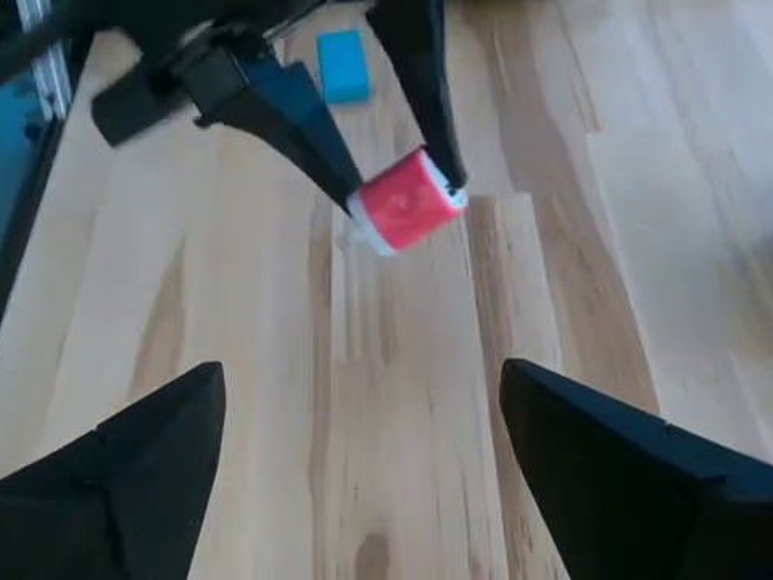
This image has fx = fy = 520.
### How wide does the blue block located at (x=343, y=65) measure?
3.7 centimeters

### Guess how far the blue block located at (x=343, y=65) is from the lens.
40.7 centimeters

